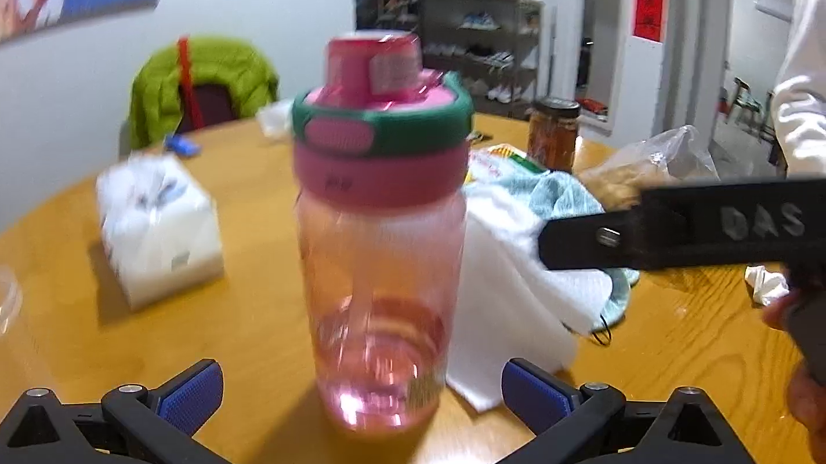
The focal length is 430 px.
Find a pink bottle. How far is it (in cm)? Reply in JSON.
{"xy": [383, 138], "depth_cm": 13.6}
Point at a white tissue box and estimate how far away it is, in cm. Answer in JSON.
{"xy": [160, 232], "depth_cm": 30.8}
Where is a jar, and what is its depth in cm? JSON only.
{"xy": [553, 122], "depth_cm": 49.7}
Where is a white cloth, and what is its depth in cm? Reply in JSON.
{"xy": [514, 307], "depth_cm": 24.3}
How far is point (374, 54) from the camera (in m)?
0.131
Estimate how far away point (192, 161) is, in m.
0.604
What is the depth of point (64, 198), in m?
0.530
